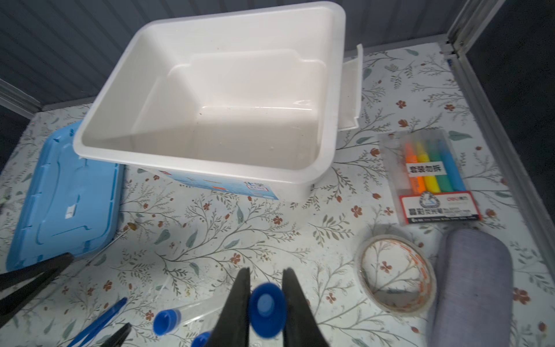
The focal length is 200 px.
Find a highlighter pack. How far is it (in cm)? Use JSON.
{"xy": [432, 197], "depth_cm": 27.7}
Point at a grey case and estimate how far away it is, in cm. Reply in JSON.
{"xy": [475, 264], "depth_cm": 22.6}
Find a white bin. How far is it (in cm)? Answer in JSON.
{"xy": [214, 109], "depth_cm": 44.9}
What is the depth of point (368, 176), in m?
0.325
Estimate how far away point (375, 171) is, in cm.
32.5
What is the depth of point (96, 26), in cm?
42.7
